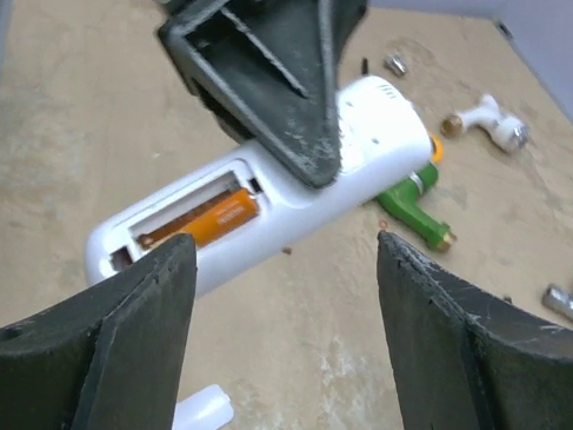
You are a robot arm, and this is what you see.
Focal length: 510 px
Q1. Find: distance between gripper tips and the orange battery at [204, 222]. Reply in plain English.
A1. Approximately 5.0 centimeters.

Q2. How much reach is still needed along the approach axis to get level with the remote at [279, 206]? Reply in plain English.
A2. 3.3 centimeters ahead.

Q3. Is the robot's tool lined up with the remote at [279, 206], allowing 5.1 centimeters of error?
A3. yes

